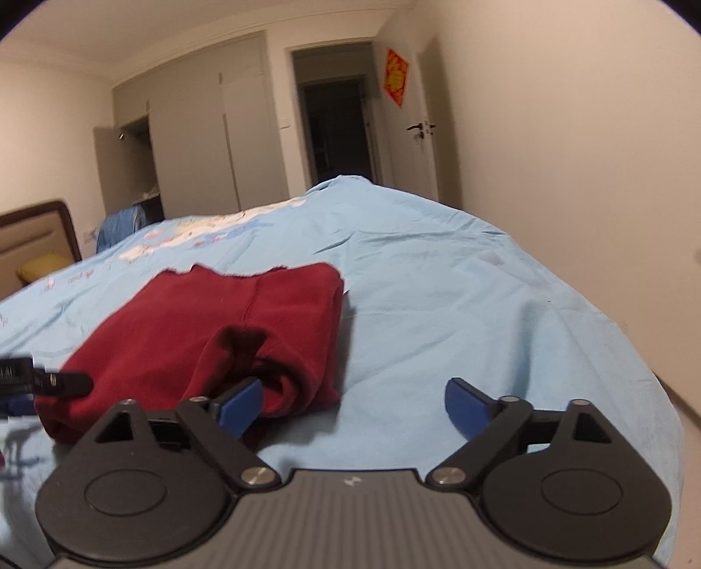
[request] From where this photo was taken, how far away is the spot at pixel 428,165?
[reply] 2.15 m
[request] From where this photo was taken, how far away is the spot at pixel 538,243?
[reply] 1.66 m
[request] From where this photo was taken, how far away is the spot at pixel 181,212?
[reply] 2.89 m
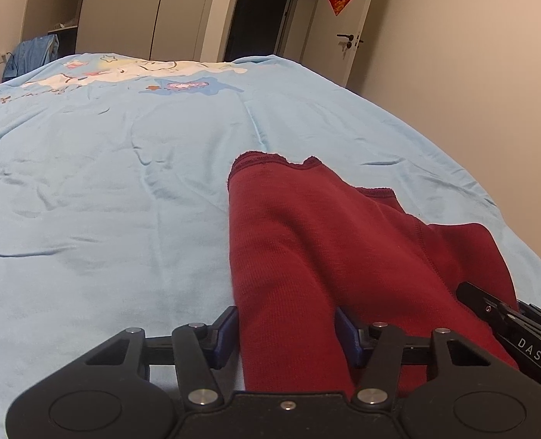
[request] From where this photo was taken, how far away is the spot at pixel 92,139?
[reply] 0.33 m
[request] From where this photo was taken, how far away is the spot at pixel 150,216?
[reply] 0.22 m
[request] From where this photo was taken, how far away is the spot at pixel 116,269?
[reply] 0.17 m
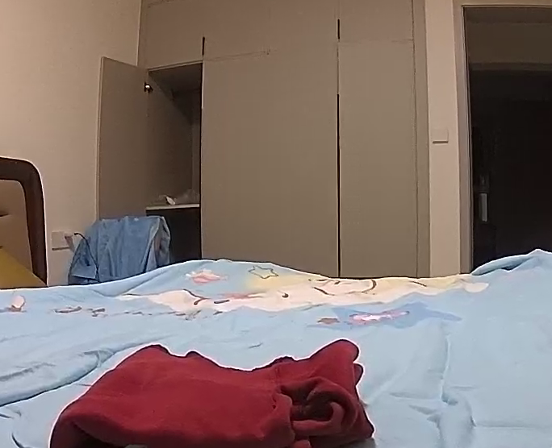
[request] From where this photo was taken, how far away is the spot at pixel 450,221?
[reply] 3.18 m
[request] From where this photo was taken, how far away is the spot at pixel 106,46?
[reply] 3.54 m
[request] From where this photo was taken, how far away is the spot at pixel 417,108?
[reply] 3.26 m
